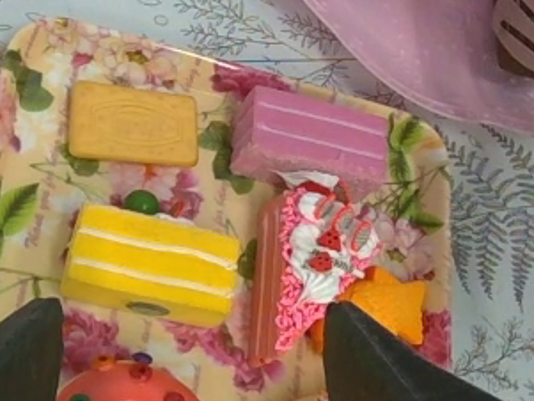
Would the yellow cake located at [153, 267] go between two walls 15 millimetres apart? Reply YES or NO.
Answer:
NO
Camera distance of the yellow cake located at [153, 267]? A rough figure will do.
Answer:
I'd estimate 289 millimetres.
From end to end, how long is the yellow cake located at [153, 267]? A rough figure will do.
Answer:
About 64 millimetres.
